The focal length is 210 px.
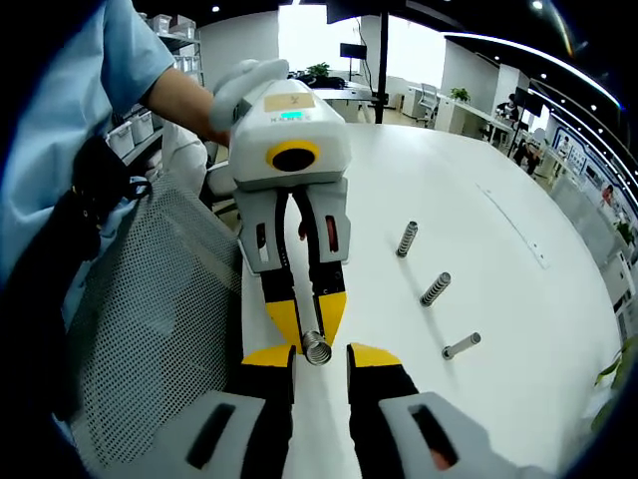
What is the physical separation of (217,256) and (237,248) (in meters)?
0.04

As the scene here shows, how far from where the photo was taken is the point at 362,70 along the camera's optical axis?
2977 mm

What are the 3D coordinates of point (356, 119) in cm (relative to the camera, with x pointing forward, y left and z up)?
(246.2, -45.9, 174.1)

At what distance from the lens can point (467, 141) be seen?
2.385 ft

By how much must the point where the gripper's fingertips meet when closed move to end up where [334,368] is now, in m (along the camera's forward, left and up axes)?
(0.063, -0.008, -0.062)

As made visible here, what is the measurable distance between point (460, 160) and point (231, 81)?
0.71 metres

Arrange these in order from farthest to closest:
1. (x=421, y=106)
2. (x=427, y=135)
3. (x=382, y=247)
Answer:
(x=421, y=106) > (x=427, y=135) > (x=382, y=247)

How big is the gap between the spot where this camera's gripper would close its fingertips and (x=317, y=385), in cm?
9.2

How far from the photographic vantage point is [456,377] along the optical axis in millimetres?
169

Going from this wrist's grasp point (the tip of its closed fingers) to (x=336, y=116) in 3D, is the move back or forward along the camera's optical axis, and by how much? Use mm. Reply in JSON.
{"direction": "back", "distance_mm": 36}

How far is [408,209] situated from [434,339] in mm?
235

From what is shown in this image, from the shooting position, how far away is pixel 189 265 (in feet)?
0.70

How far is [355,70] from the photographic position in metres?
3.02

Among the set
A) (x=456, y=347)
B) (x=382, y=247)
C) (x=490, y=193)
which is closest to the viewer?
(x=456, y=347)

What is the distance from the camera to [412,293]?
245mm

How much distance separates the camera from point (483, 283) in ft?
0.82

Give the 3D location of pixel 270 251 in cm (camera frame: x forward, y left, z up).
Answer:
(14.2, 3.6, -0.3)

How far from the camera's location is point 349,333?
214mm

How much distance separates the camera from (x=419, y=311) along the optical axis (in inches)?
8.98

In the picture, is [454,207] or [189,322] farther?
[454,207]

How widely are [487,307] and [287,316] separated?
276 millimetres

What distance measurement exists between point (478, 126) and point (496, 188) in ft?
12.14

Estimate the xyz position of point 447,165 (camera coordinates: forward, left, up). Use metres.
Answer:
(0.501, -0.362, 0.238)

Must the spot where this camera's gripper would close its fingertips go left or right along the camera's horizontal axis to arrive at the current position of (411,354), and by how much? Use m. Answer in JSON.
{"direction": "right", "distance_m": 0.093}

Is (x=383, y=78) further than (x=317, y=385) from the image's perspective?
Yes

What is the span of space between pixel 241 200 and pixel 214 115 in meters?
0.07

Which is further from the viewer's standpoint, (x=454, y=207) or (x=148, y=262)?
(x=454, y=207)
